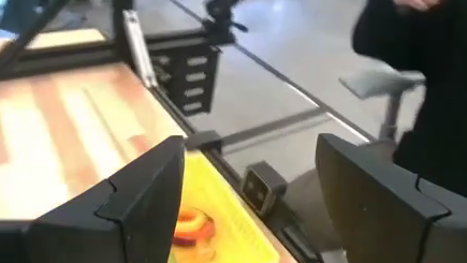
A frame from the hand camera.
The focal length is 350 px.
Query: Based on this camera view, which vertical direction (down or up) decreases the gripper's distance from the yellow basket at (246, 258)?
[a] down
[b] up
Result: [a] down
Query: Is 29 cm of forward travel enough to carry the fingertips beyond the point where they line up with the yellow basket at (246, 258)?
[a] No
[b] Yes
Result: [b] Yes
